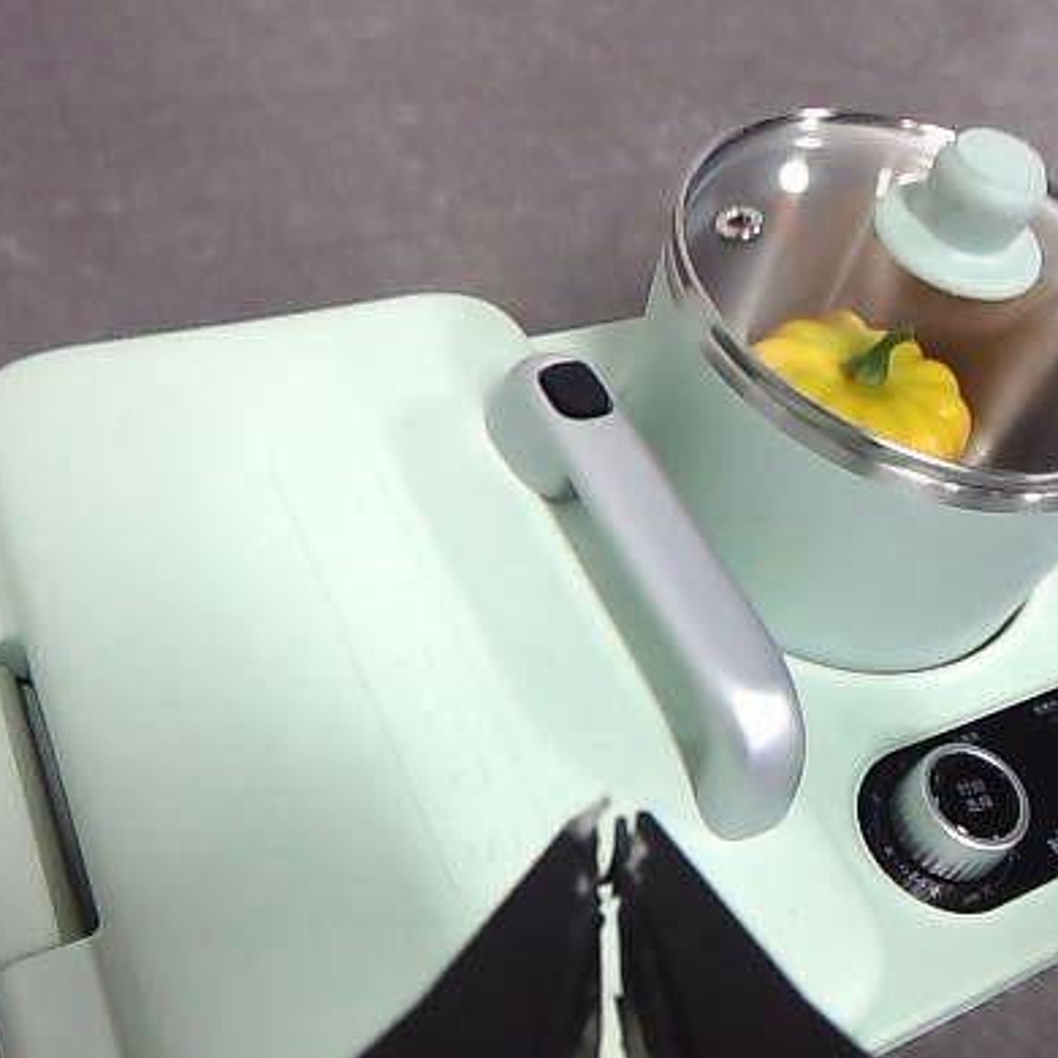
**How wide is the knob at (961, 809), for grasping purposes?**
The real width of the knob at (961, 809) is roughly 37 millimetres.

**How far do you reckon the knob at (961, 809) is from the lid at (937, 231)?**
From the knob at (961, 809) to the lid at (937, 231) it is 159 millimetres.

